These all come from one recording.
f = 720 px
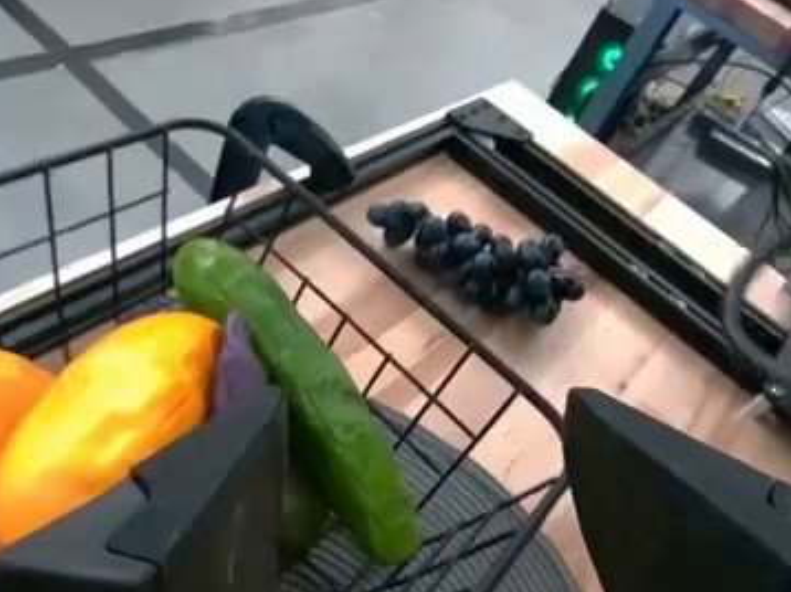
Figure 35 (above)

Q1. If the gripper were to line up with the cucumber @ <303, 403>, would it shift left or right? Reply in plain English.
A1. With respect to the fingers, the cucumber @ <303, 403> is located on the left.

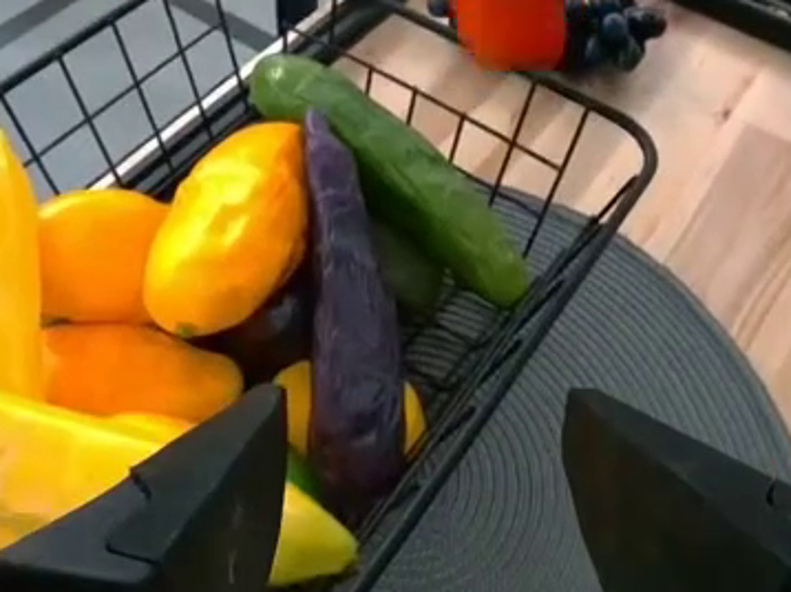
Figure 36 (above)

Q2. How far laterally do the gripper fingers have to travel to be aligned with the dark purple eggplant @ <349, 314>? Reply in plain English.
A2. In the left-right direction, the dark purple eggplant @ <349, 314> is displaced from the claw by 1.9 cm left.

